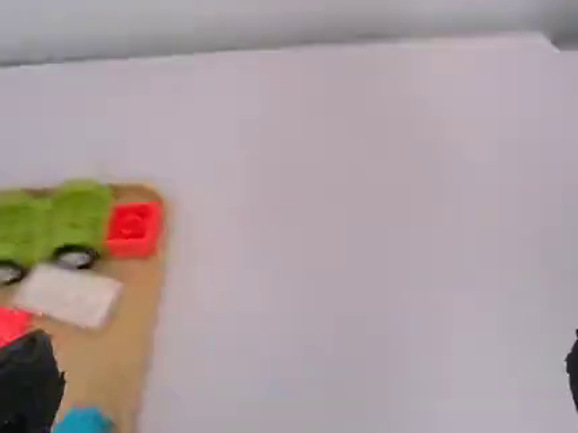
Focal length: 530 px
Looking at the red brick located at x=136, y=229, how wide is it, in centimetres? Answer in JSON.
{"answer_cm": 3.7}
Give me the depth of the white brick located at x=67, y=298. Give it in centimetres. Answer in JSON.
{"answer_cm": 33.9}
